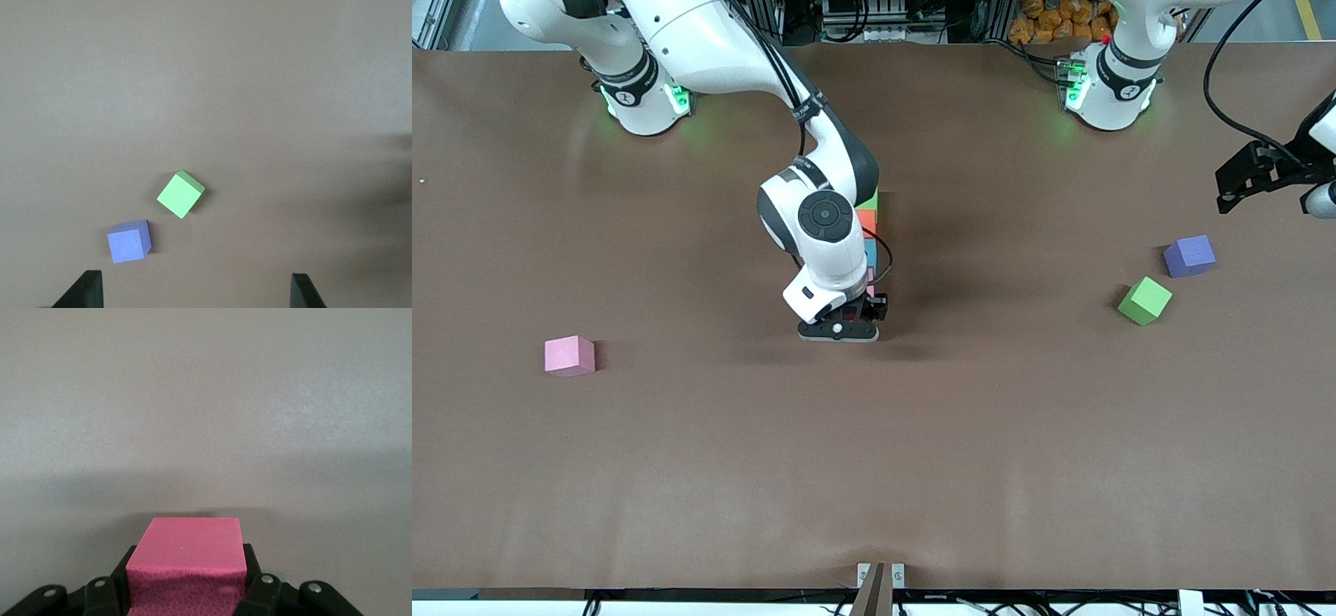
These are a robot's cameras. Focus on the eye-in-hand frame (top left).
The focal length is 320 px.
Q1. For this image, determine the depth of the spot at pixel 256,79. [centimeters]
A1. Close to 61.1 centimeters.

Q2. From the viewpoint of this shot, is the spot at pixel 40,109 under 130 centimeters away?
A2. yes

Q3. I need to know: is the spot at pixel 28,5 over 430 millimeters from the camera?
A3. yes

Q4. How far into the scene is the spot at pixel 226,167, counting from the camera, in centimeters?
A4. I'd say 63.2 centimeters.

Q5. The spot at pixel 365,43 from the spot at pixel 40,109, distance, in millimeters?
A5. 640 millimeters

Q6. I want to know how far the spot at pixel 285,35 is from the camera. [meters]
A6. It's about 0.599 meters away.

